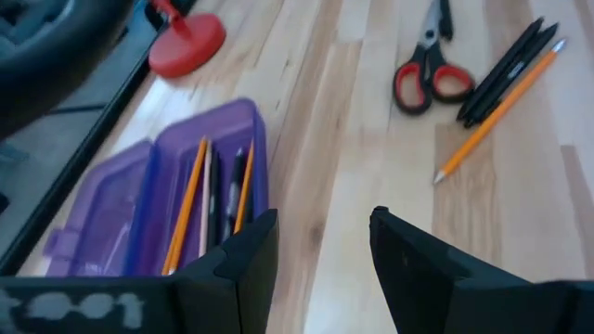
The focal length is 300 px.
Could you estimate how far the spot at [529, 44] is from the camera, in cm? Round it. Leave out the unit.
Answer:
29
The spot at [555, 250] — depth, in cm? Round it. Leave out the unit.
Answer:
20
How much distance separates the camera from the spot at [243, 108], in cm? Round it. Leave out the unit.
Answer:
35
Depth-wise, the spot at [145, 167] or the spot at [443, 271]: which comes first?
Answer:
spot at [443, 271]
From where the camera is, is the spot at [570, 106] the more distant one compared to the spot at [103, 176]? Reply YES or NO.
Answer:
NO
